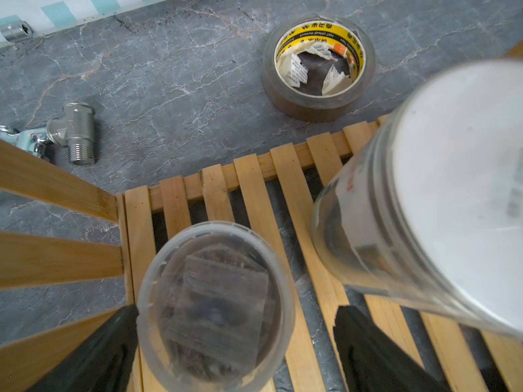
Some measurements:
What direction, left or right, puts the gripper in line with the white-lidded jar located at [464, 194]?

right

